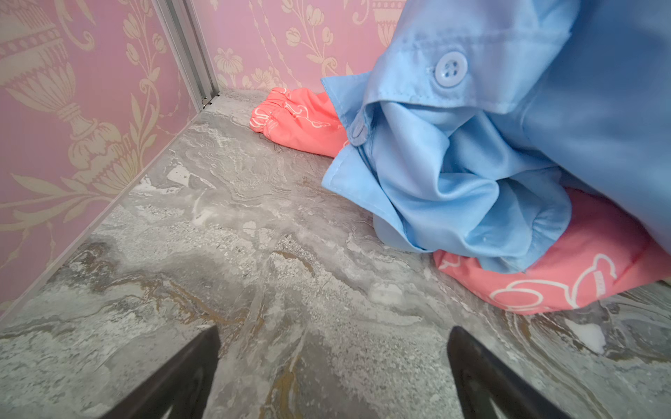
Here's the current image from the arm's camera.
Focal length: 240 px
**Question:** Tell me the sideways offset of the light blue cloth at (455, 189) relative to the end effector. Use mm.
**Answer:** right by 63

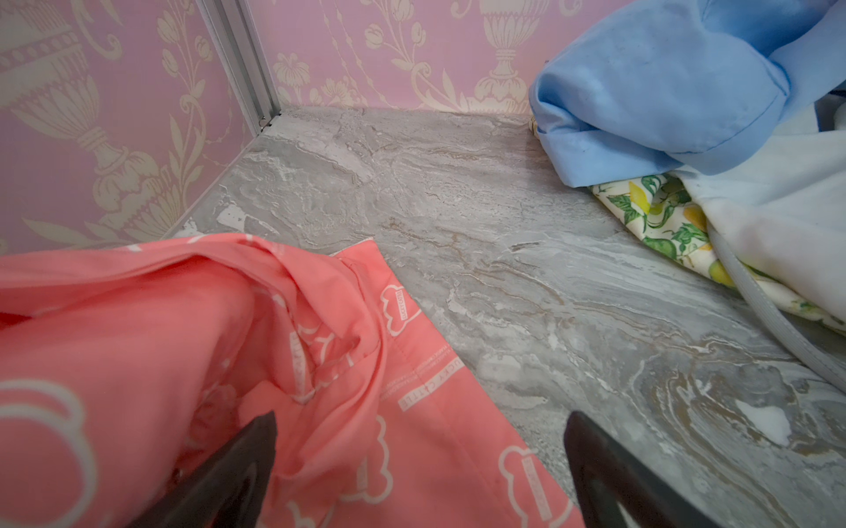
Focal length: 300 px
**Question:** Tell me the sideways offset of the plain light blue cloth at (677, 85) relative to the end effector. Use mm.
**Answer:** right by 151

